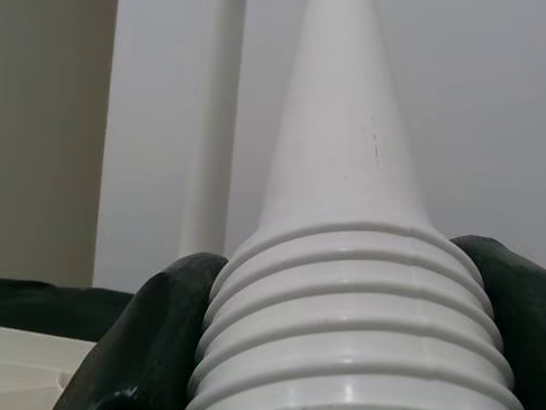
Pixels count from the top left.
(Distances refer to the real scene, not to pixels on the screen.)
Question: The spot at 317,236 to the spot at 162,376, how far?
Answer: 1 in

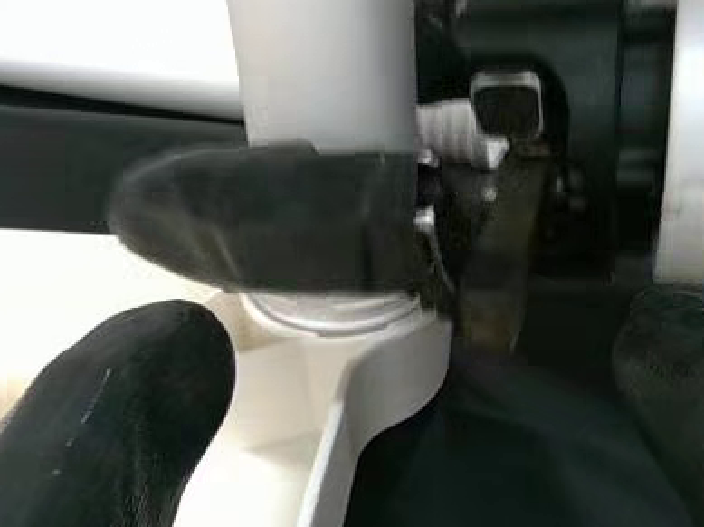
Question: The spot at 561,455 to the spot at 143,395, how far?
[A] 6 in [B] 3 in
Answer: A

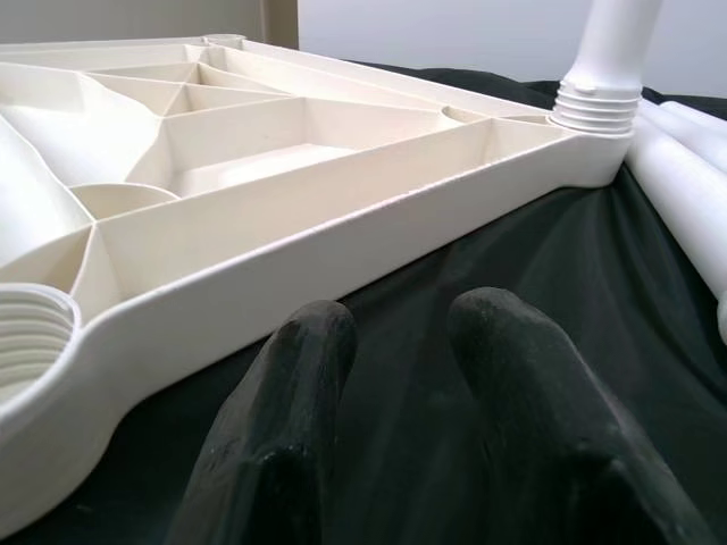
Question: The spot at 713,101 to the spot at 674,226, how far?
[A] 15 in [B] 9 in
Answer: A

